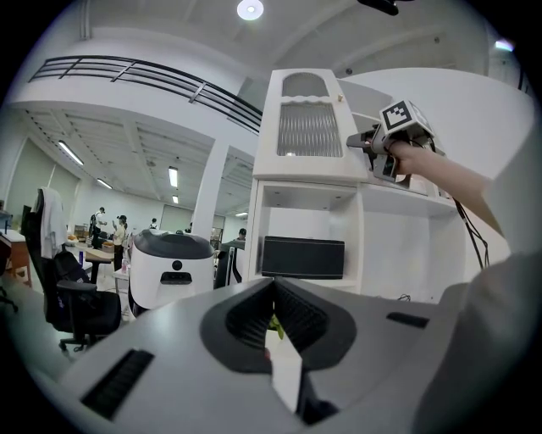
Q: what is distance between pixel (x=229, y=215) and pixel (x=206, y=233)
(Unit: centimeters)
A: 338.7 cm
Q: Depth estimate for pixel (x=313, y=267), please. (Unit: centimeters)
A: Close to 28.6 cm.
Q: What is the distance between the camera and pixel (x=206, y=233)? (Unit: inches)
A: About 53.2 in from the camera.
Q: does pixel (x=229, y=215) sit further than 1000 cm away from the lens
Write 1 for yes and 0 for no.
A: 0
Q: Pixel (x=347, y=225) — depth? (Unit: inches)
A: Around 13.7 in.
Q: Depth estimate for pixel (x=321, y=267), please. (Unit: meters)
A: Close to 0.285 m.
